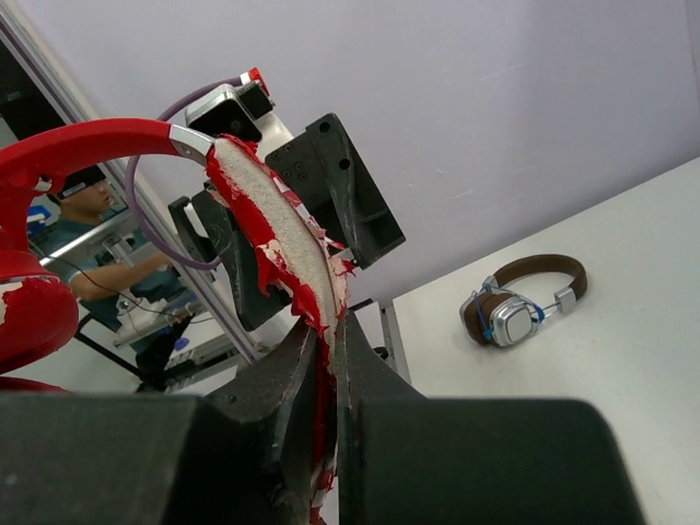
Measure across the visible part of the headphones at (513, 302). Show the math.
Actual size ~ 21.6 cm
Edges: (468, 331), (579, 262)
Size in pixels = sqrt((579 - 468)**2 + (331 - 262)**2) = 131 px
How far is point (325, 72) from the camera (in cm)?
76.6
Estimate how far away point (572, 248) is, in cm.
77.7
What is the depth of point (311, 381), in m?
0.08
